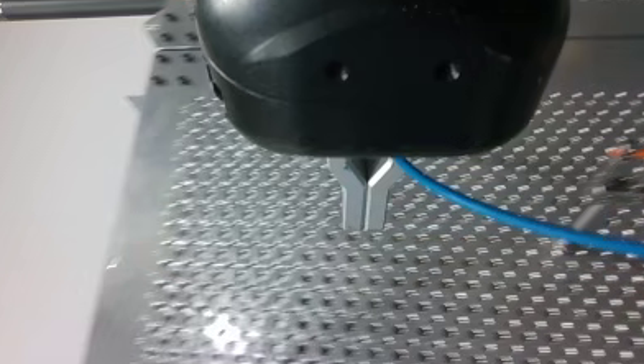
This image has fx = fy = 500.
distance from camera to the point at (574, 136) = 462 millimeters
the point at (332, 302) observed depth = 429 millimeters
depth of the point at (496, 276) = 417 millimeters
